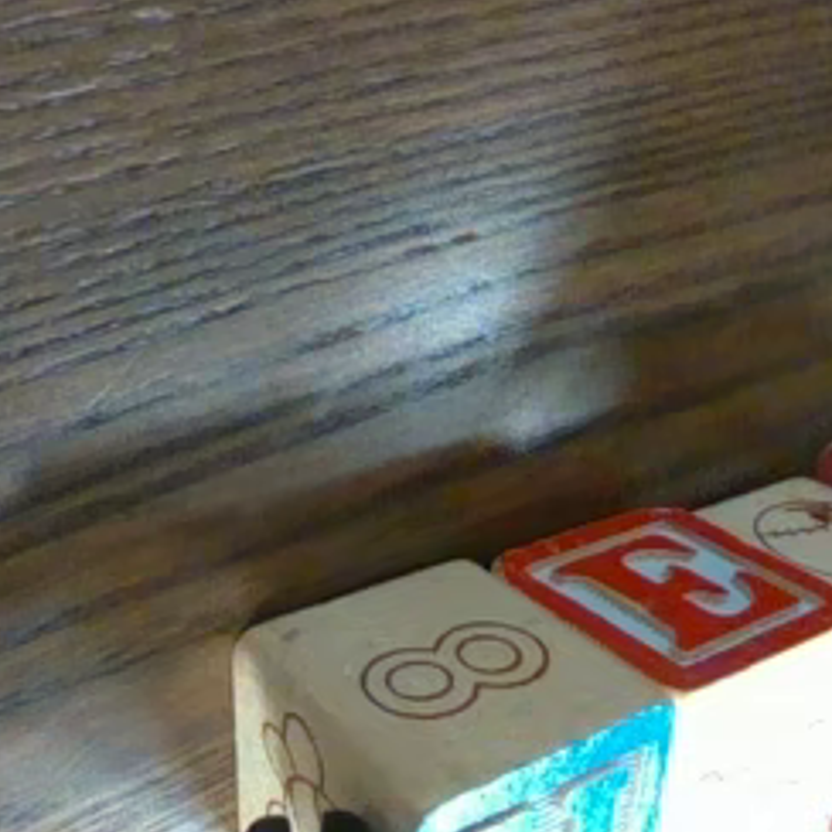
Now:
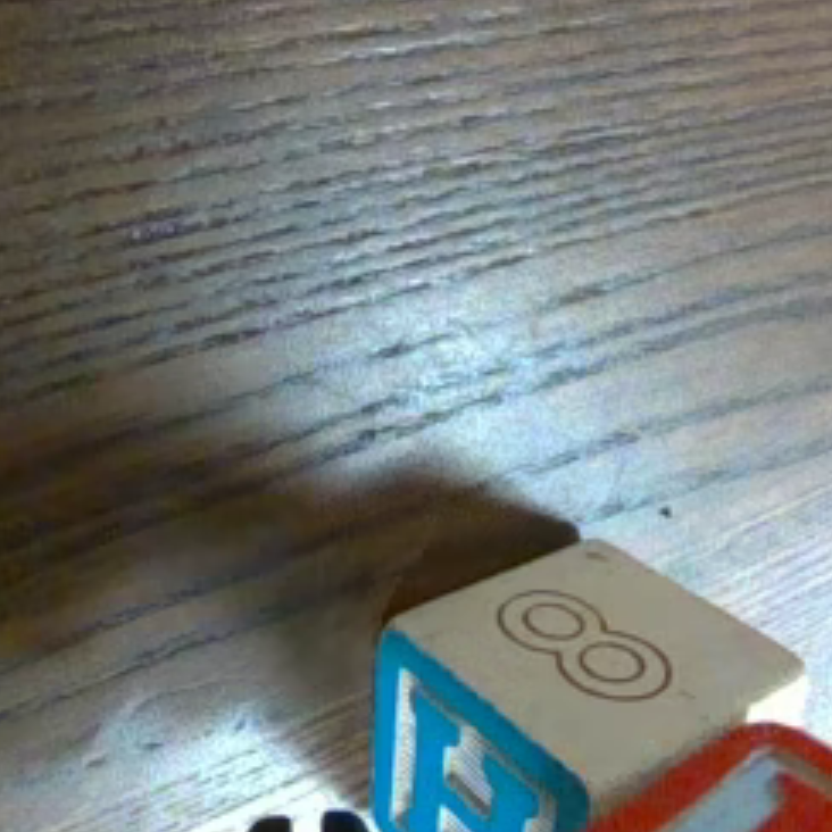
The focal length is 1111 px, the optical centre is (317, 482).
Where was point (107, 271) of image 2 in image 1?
out of view
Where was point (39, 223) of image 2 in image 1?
out of view
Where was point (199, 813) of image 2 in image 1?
out of view
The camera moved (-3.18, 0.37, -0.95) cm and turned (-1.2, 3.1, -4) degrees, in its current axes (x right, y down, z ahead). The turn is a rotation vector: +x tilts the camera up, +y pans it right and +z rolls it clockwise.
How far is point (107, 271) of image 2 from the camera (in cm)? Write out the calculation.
Same point in image 1: out of view, so can't triangulate
Estimated depth ≈ 8.6 cm
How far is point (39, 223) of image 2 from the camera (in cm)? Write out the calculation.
Same point in image 1: out of view, so can't triangulate
Estimated depth ≈ 8.1 cm
